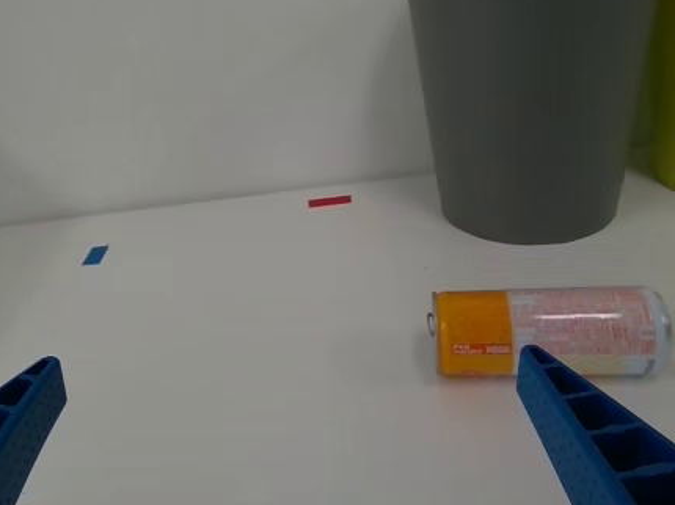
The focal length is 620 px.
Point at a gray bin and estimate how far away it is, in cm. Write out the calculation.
Location: (536, 105)
Edges: (424, 107), (640, 79)
Apparent size = sqrt((640 - 424)**2 + (107 - 79)**2) = 218 px
True size ~ 16.9 cm
Depth = focal length * true size / apparent size = 620 * 16.9 / 218 = 48.1 cm
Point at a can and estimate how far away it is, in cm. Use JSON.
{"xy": [551, 331], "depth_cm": 35.8}
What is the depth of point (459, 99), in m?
0.492
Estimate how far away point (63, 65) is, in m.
0.643
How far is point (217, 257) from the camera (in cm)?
58.5
